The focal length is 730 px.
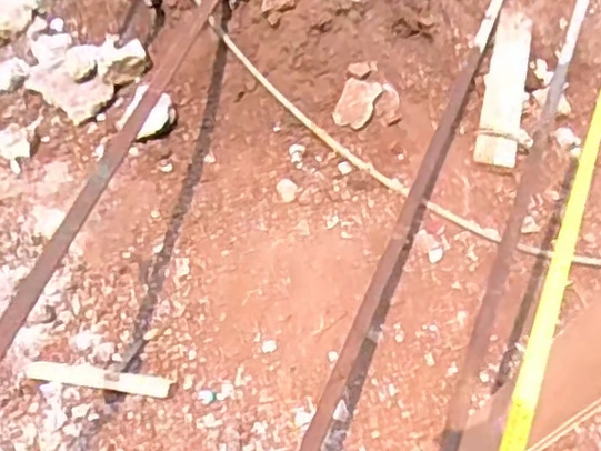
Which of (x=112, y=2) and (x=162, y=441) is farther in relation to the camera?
(x=112, y=2)

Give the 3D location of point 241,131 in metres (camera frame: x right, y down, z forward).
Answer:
(-0.168, -0.269, 2.091)

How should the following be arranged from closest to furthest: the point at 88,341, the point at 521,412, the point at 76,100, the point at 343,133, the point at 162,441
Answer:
1. the point at 521,412
2. the point at 162,441
3. the point at 88,341
4. the point at 343,133
5. the point at 76,100

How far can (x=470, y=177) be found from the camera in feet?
6.48

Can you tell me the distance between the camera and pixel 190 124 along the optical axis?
2.12 meters

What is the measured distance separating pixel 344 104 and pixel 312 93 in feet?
0.33

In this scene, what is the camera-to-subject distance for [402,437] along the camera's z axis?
157.2cm

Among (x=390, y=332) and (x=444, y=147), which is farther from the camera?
(x=444, y=147)

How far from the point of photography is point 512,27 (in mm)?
2311

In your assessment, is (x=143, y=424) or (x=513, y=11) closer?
(x=143, y=424)

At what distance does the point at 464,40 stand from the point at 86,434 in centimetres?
160.8

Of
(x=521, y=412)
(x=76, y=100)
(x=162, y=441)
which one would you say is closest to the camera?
(x=521, y=412)

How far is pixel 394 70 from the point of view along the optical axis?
2.18m

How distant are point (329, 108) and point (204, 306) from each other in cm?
67.3

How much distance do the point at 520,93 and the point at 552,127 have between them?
0.457 feet

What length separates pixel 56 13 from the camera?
2573 millimetres

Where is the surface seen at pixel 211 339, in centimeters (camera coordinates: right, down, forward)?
(-21.8, 28.0, 179.9)

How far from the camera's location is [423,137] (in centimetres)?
211.2

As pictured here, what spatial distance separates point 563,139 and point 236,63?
3.258 ft

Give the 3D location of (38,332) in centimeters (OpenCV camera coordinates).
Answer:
(-67.2, 27.5, 188.9)

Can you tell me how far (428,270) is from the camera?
1.79 meters

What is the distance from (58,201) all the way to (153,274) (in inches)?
14.57

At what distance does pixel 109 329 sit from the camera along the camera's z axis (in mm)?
1856
